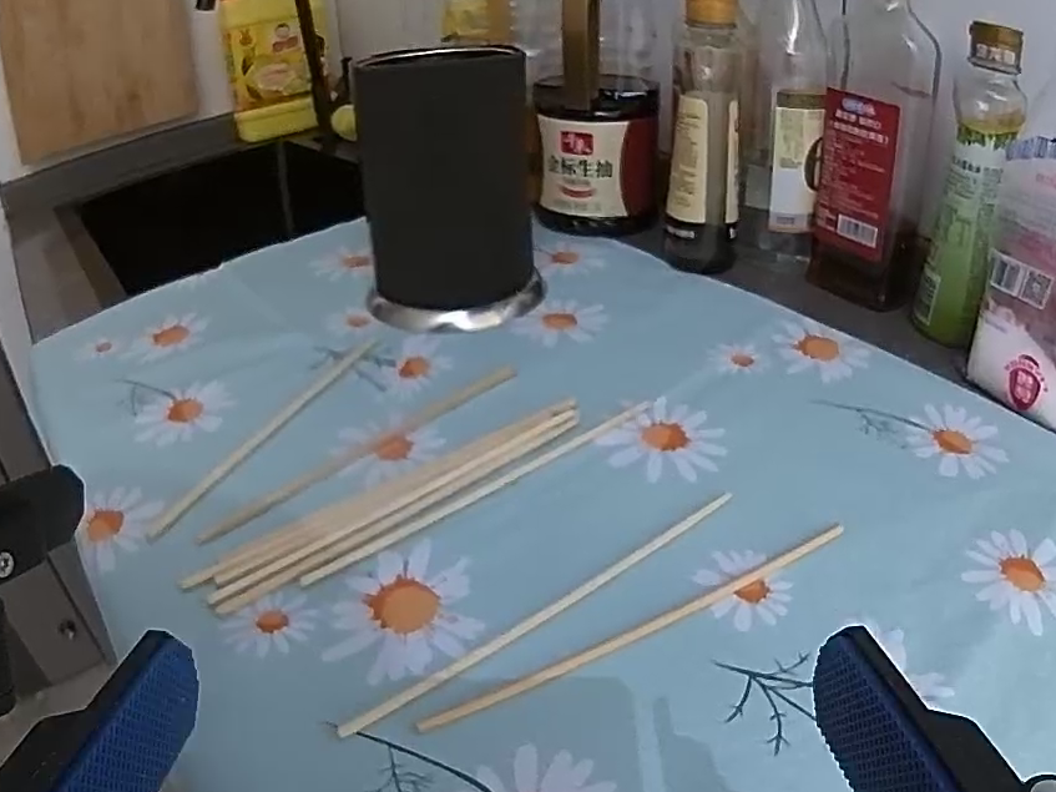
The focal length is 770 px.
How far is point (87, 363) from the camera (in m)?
0.471
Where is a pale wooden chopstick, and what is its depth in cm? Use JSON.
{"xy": [605, 649], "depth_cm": 26.6}
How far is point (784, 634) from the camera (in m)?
0.265
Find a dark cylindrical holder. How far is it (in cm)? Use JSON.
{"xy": [438, 114], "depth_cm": 40.5}
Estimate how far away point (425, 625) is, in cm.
28.1
